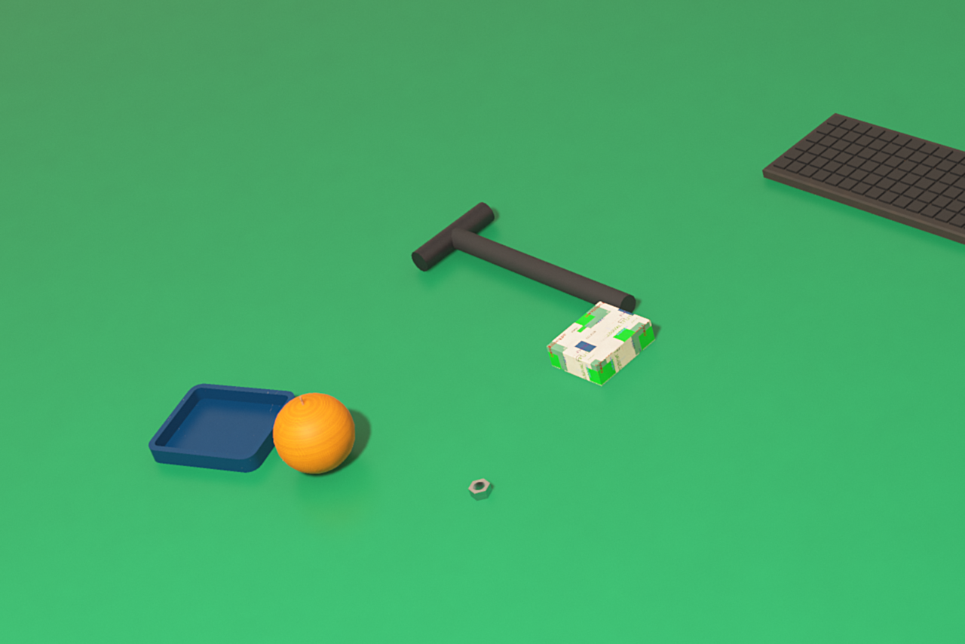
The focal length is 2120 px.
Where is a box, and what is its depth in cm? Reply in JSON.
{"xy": [601, 343], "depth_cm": 219.7}
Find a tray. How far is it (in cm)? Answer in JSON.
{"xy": [220, 428], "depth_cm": 228.7}
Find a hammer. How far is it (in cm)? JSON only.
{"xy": [513, 260], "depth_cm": 236.9}
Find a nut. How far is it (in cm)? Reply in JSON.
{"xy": [480, 489], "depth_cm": 208.4}
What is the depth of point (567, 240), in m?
2.42
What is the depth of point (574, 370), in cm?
220.5
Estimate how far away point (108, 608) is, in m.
2.10
